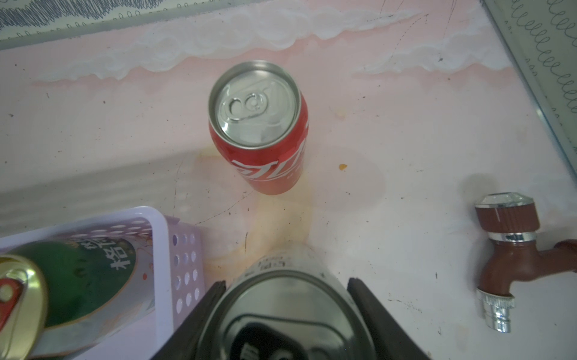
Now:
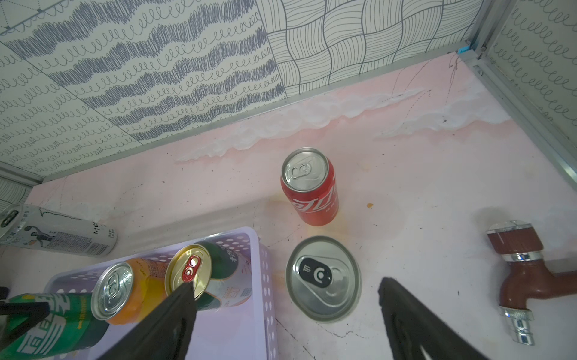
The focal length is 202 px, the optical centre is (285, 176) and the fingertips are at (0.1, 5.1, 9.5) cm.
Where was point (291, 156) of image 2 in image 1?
[229, 76]
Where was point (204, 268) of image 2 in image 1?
[27, 306]
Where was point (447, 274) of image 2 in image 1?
[426, 253]
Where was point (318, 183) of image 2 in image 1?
[280, 134]
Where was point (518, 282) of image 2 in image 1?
[504, 264]
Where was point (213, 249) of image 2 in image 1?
[63, 259]
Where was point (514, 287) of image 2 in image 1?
[499, 270]
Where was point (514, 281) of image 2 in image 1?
[500, 263]
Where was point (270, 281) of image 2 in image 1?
[199, 276]
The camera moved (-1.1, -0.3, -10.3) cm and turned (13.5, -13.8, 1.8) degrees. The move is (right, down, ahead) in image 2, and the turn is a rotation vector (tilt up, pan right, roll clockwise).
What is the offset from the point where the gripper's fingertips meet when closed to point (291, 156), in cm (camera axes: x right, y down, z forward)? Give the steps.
In image 1: (229, 76)
Lens distortion: small, but non-square pixels can throw off triangulation
Estimated depth ≈ 24.0 cm
Right of the camera ≈ 0.7 cm
Down from the camera ≈ -2.2 cm
Offset = (right, down, depth) − fingertips = (0.7, -2.2, 24.0) − (0.1, 5.1, 9.5) = (0.6, -7.3, 14.5) cm
Would the fingertips close on that exact spot? no
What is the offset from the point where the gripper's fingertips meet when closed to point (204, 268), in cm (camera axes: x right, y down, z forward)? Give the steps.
In image 1: (27, 306)
Lens distortion: small
Without the rotation = (27, 306) rotated by (-13.5, 13.8, -1.8) degrees = (100, 348)
Disparity in x = 100 − 204 = -104 px
Pixels from centre = 100 − 285 = -185 px
Depth = (focal length × move right − pixels from centre × move ahead) ÷ disparity = (202 × (-1.1) − (-185) × (-10.3)) ÷ (-104) = (-222.2 − 1905.5) ÷ (-104) = -2127.7 ÷ (-104) = 20.5 cm
Right of the camera ≈ -8.3 cm
Down from the camera ≈ 8.7 cm
Offset = (right, down, depth) − fingertips = (-8.3, 8.7, 20.5) − (0.1, 5.1, 9.5) = (-8.4, 3.6, 11.0) cm
Would the fingertips close on that exact spot? no
